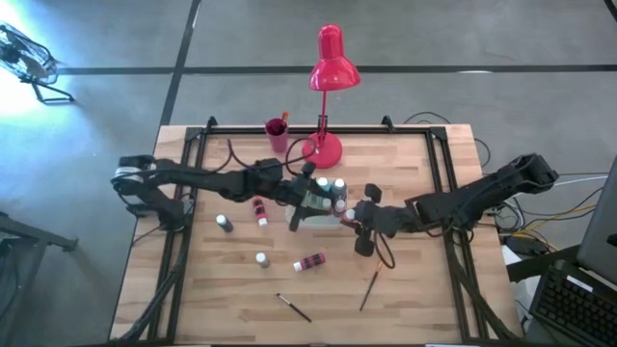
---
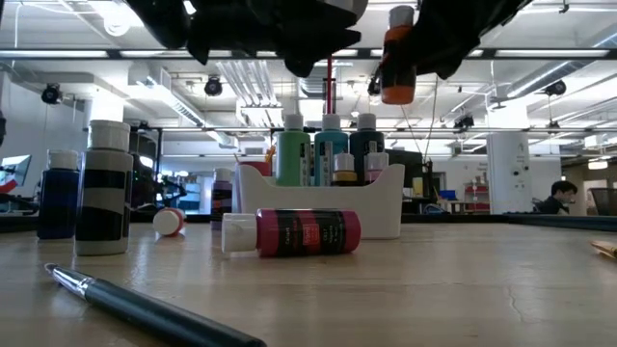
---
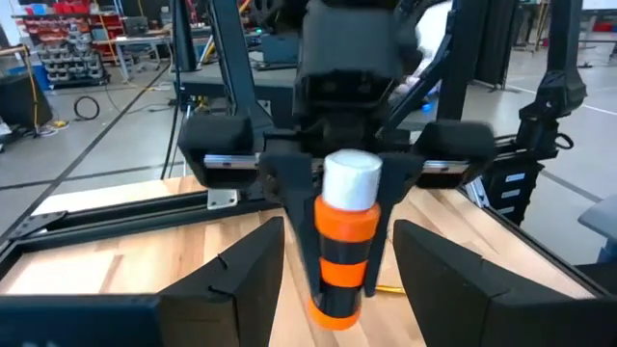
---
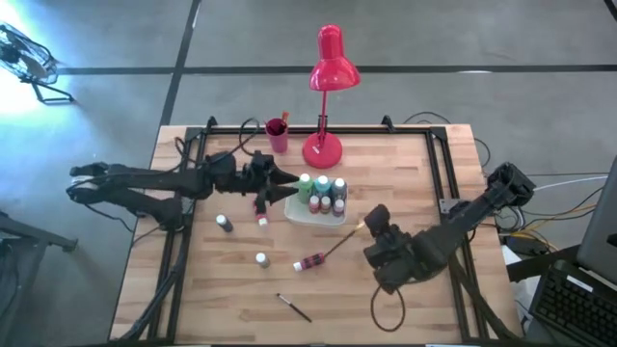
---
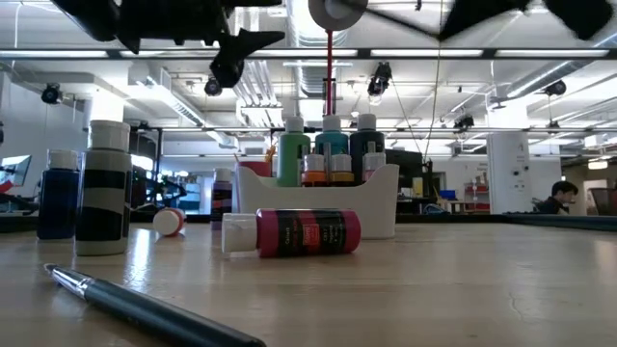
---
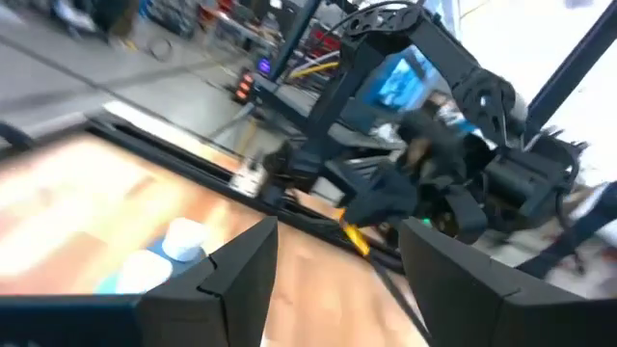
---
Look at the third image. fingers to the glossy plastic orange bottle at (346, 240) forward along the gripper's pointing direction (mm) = 35
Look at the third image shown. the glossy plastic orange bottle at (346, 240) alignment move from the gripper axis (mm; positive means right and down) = 7, 25
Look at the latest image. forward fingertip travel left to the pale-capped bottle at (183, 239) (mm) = 114
